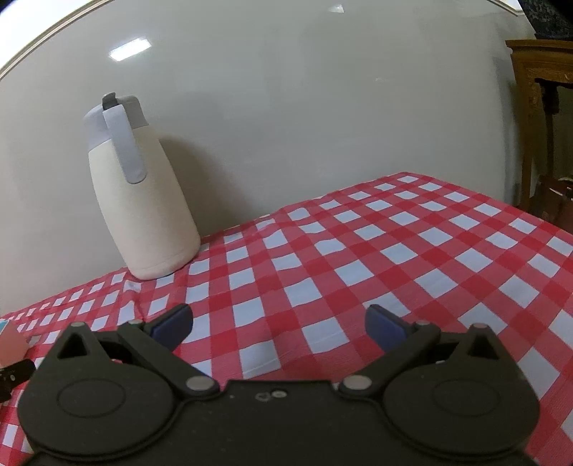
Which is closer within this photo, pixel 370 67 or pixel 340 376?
pixel 340 376

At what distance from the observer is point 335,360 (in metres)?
0.174

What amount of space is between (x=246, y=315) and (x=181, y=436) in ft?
0.682

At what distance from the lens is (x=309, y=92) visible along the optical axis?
0.431 meters

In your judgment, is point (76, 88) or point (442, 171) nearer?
point (76, 88)

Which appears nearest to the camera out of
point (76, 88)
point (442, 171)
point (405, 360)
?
point (405, 360)

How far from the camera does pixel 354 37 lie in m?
0.400

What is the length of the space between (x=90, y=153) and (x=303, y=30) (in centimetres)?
42.0

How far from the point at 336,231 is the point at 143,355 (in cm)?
30.6

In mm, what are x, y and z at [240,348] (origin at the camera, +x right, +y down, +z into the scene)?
(-33, 87, 207)

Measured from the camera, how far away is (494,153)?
0.587 m

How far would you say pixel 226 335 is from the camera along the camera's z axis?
0.226 metres

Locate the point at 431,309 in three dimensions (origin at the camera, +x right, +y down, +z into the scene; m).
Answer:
(0.121, 0.053, 0.185)

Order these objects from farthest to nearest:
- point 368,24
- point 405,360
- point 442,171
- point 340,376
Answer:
1. point 442,171
2. point 368,24
3. point 340,376
4. point 405,360

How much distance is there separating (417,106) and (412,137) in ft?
0.251

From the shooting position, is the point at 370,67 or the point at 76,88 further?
the point at 370,67

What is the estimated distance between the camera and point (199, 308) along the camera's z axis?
0.270m

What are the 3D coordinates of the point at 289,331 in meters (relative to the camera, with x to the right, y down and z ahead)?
(0.008, 0.073, 0.212)

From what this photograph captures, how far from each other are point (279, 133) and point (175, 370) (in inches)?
17.78

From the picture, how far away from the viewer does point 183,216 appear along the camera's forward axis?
1.201ft

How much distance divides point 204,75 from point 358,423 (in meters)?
0.491

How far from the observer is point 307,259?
0.303 m

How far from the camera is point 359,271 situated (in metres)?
0.258
